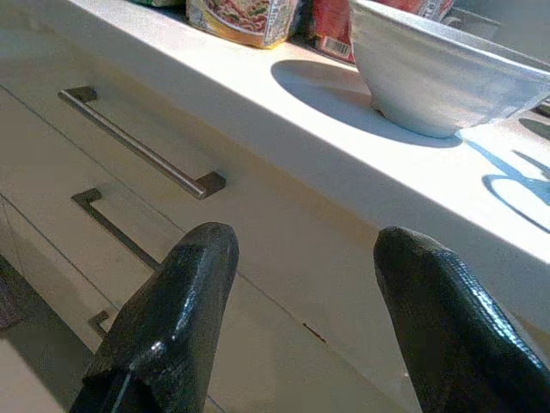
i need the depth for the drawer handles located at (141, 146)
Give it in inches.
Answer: 12.2 inches.
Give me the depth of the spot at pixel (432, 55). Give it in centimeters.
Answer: 20.3 centimeters.
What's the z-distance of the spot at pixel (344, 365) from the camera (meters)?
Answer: 0.296 meters.
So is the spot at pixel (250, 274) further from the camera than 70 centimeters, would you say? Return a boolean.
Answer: False
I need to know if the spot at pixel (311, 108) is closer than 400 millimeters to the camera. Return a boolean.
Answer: True
